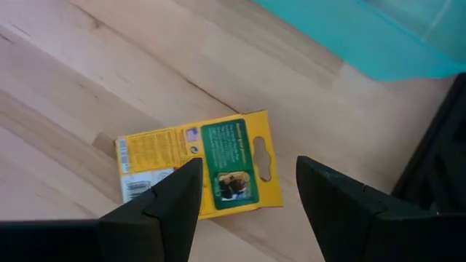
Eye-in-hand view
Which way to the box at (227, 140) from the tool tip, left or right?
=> left
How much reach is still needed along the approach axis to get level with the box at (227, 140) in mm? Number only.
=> 58
